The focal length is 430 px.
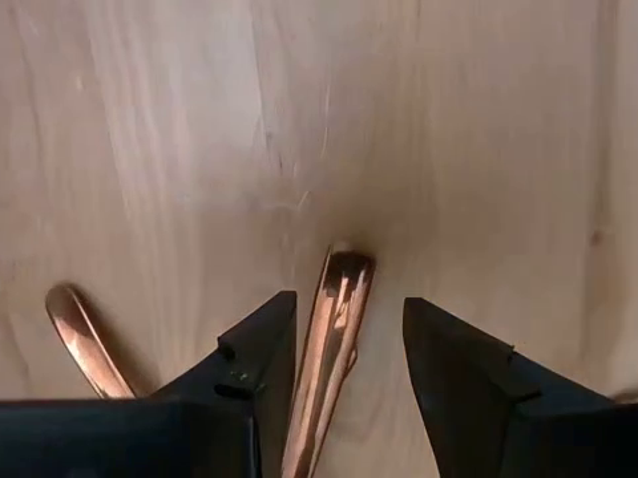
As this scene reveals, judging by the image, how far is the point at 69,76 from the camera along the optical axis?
0.421 feet

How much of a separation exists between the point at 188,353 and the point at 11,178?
0.262 ft

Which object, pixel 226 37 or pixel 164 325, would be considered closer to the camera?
pixel 226 37

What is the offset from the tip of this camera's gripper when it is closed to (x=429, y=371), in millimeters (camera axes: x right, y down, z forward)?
(12, 7, -21)

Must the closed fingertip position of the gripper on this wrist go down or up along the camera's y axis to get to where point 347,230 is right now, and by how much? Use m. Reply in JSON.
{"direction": "up", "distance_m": 0.023}

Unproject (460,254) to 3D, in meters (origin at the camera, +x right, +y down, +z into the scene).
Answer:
(0.046, 0.005, 0.139)

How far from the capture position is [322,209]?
0.447ft

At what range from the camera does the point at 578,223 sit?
0.136 metres

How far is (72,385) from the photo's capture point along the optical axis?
153mm

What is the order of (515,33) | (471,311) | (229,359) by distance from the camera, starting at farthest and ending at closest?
(471,311) → (515,33) → (229,359)

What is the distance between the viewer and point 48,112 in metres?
0.131

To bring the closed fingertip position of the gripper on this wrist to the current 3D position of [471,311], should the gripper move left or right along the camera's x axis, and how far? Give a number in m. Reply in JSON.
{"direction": "right", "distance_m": 0.040}

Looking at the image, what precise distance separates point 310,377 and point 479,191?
80 millimetres

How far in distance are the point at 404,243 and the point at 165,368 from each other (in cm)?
9.3

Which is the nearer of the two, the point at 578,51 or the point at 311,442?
the point at 578,51

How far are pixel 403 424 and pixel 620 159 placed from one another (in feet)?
0.370

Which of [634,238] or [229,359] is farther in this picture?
[634,238]

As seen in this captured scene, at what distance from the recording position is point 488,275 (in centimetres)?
14.0

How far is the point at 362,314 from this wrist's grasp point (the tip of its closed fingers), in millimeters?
28

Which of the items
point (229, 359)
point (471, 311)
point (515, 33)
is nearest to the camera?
point (229, 359)

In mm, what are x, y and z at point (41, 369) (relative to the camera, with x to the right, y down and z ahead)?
(-98, 47, 152)

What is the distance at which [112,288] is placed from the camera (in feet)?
0.472

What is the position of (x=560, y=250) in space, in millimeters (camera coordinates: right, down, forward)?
(78, 4, 138)

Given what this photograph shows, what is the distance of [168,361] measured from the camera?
0.150 meters

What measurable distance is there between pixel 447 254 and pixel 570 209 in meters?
0.041

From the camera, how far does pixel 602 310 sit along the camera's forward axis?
142 mm

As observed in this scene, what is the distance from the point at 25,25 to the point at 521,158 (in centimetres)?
15.2
